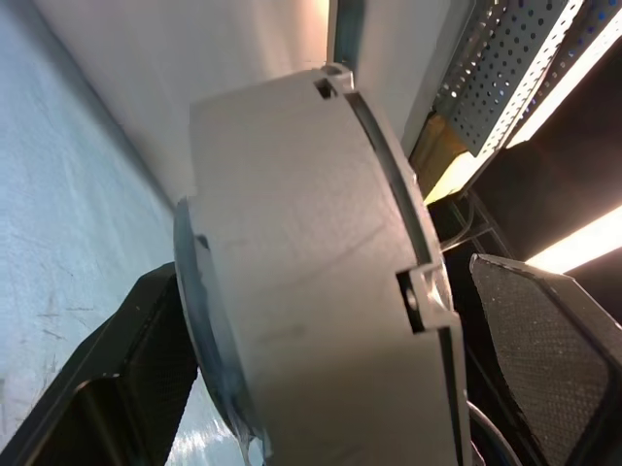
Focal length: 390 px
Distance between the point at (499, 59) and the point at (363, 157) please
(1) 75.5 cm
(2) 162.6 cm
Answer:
(1)
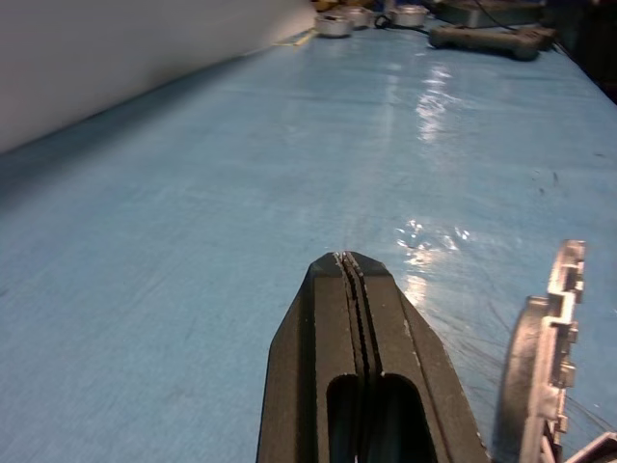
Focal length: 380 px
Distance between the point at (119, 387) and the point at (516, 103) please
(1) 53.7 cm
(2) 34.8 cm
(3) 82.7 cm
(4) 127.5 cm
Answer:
(1)
